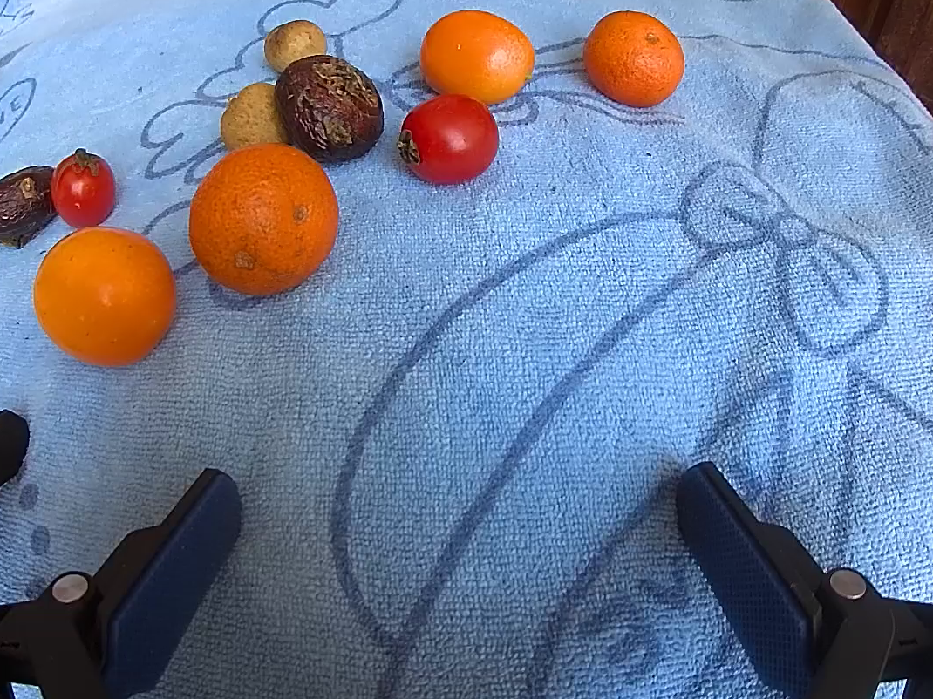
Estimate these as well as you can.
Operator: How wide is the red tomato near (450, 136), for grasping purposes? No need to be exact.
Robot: ~3 cm
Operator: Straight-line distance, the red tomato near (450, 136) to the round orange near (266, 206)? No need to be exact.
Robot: ~6 cm
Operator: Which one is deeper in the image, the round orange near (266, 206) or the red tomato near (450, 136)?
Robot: The red tomato
